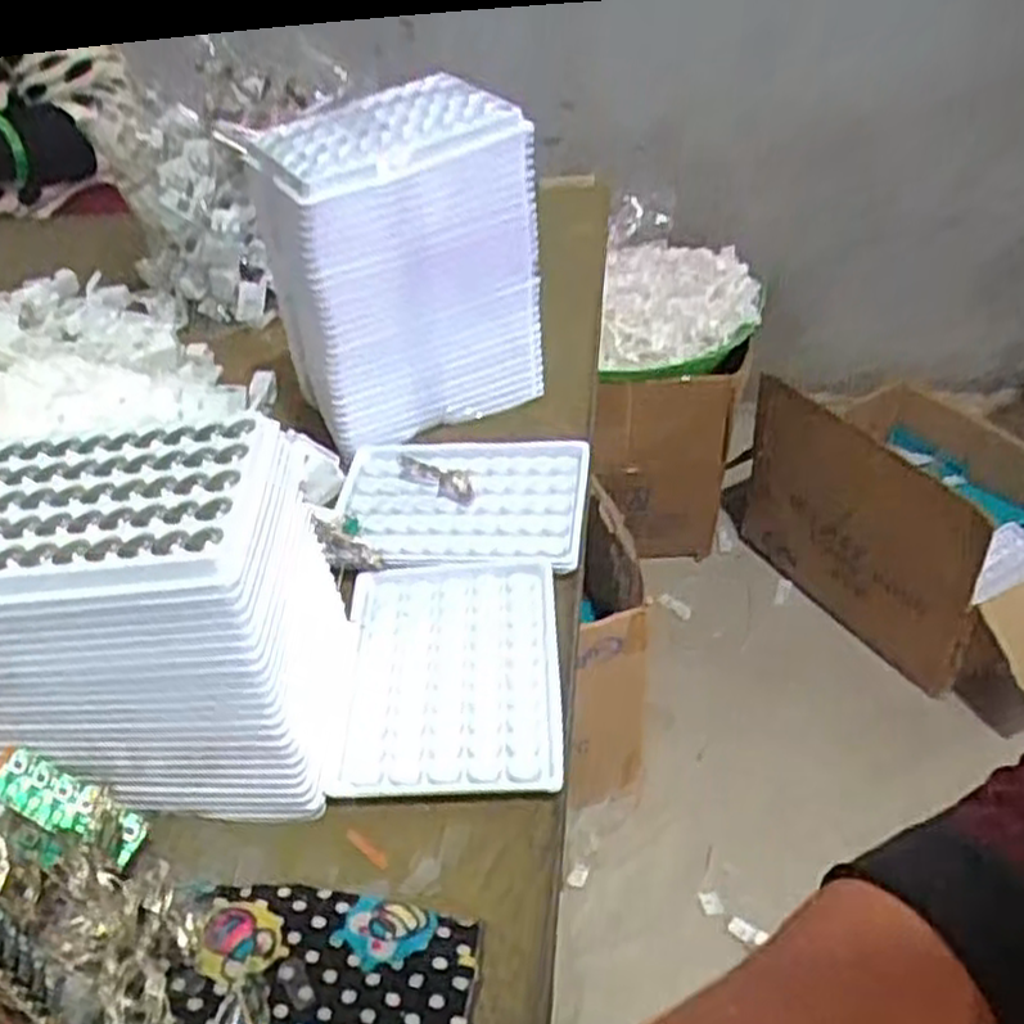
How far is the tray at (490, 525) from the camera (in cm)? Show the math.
Endpoints: (335, 508), (586, 508)
True span ≈ 13.1 cm
Span in pixels = 586 - 335 = 251 px
Focal length ≈ 960 px
Distance = focal length × true span / span in pixels = 960 × 13.1 / 251 = 50.1 cm
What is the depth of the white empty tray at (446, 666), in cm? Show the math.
Endpoints: (346, 688), (561, 688)
True span ≈ 9.4 cm
Span in pixels = 561 - 346 = 215 px
Distance = focal length × true span / span in pixels = 960 × 9.4 / 215 = 42.0 cm
